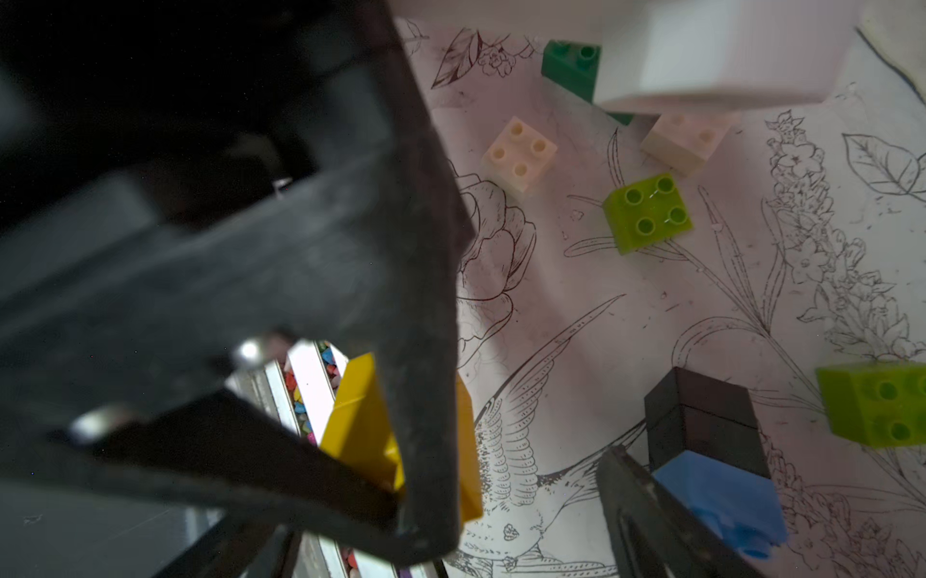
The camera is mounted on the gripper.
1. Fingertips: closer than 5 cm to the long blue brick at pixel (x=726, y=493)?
nope
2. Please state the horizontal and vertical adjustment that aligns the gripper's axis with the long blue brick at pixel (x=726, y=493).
10.1 cm right, then 3.3 cm down
